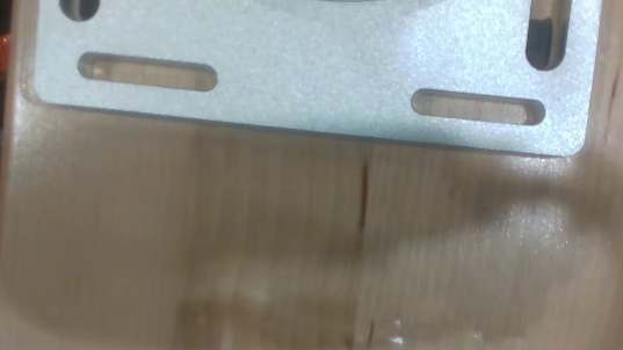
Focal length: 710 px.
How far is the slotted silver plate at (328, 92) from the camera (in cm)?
16.4
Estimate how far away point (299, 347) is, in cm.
17.6
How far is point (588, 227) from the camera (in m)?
0.176
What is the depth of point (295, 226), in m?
0.173
